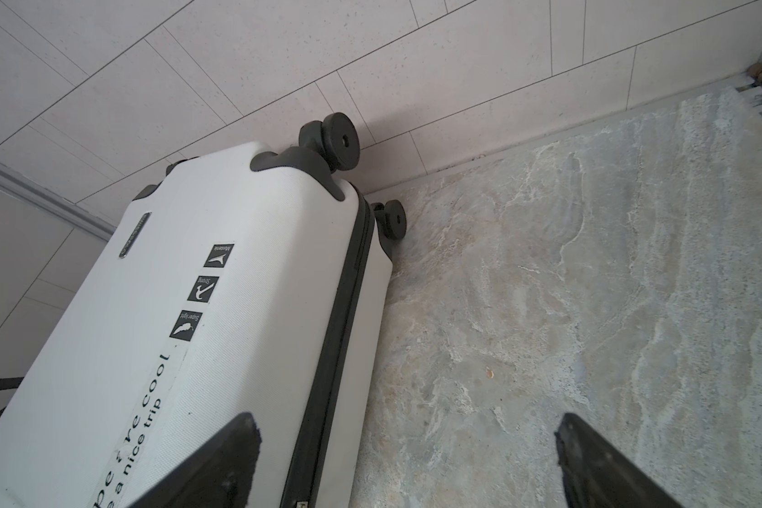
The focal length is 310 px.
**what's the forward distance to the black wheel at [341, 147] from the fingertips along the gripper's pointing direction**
0.288 metres

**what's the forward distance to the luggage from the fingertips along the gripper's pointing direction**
0.129 metres

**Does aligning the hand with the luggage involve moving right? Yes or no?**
no

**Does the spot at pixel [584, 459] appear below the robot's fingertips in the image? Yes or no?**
yes

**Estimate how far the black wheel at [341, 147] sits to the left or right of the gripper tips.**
left: 0.060 metres

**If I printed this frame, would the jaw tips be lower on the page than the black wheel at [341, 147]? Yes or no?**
yes

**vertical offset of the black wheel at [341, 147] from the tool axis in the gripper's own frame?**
up: 0.035 metres

